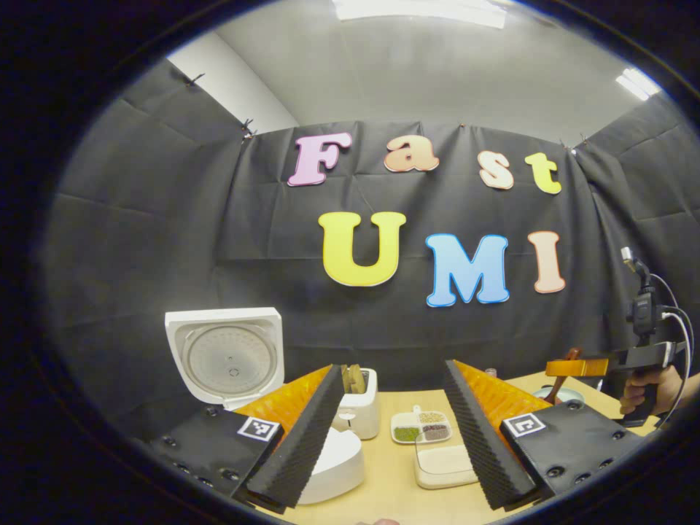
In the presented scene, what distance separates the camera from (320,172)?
1.025 metres

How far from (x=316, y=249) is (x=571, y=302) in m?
1.197

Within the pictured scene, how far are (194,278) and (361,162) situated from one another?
0.965 metres

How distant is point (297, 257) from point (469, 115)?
7.806 feet

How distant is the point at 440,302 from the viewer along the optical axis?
0.857 meters

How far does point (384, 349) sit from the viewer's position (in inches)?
34.36

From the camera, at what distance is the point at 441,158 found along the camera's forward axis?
3.059 ft

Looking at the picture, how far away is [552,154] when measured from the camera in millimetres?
805

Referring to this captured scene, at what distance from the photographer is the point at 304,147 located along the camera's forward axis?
1.057 metres

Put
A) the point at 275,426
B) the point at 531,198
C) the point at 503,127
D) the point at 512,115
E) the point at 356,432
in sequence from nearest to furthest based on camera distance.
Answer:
the point at 275,426, the point at 356,432, the point at 531,198, the point at 512,115, the point at 503,127

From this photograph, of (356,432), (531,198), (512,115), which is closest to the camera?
(356,432)

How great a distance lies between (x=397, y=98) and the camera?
1763 millimetres

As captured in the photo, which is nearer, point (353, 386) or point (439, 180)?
point (353, 386)

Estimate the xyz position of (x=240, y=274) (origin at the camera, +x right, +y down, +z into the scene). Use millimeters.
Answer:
(-510, 59, 996)

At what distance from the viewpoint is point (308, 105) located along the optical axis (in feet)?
6.618

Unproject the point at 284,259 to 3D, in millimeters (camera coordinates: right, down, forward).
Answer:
(-288, -13, 982)

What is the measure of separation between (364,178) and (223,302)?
926 mm

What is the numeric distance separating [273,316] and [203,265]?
68.7 cm

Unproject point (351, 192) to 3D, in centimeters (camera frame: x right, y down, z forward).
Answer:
(-0.3, -34.8, 98.5)

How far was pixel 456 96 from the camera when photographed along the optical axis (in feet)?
5.032

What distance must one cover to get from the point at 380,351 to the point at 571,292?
3.095ft

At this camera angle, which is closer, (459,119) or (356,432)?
(356,432)

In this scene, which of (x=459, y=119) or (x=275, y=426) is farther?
(x=459, y=119)
